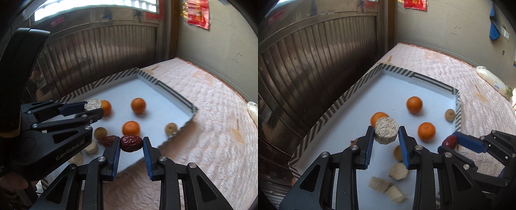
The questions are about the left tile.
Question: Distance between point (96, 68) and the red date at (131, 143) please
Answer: 0.363 m

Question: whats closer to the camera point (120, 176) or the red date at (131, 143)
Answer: The red date at (131, 143)

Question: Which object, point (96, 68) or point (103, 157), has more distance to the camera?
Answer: Point (96, 68)

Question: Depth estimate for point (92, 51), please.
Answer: 0.303 m

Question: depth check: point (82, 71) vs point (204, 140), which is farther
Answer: Point (82, 71)

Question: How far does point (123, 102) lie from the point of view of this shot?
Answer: 0.239 m

